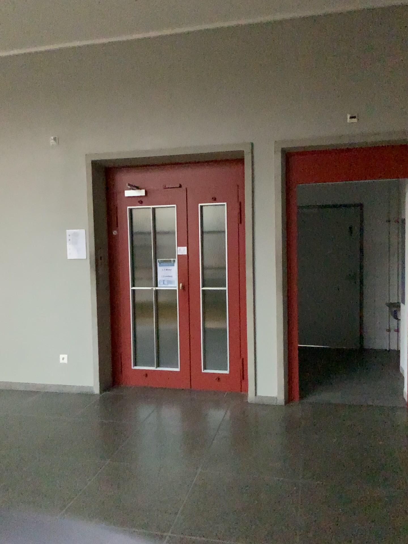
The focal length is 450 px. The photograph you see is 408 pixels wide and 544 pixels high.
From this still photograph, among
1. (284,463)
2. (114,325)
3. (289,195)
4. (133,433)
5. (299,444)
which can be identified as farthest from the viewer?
(114,325)

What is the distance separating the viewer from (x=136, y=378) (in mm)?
4863

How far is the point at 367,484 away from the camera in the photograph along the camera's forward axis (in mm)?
2811

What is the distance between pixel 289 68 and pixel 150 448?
345 cm

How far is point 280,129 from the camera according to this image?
4.14 meters

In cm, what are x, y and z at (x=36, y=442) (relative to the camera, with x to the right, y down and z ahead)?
(-129, 136, 349)

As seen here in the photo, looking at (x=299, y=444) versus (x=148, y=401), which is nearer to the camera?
(x=299, y=444)

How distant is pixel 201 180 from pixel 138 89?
3.57 feet

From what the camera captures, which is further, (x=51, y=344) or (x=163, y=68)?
(x=51, y=344)

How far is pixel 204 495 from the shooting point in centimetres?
274

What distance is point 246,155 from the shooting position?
4270mm

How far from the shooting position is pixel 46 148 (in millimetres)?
4691

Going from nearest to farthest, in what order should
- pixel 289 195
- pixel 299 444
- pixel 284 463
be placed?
pixel 284 463
pixel 299 444
pixel 289 195

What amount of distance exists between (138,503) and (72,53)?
4.14m

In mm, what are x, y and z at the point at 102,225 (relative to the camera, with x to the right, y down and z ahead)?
(-1085, -438, 4836)

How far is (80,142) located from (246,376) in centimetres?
292

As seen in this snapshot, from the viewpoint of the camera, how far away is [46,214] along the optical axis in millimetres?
4738

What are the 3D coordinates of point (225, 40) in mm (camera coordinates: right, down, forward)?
(207, -2115, 4223)

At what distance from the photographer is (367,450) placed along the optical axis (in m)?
3.25

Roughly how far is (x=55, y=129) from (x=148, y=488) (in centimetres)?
356

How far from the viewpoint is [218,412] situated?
13.3ft

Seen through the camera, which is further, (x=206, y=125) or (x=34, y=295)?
(x=34, y=295)

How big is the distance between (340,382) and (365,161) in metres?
2.28
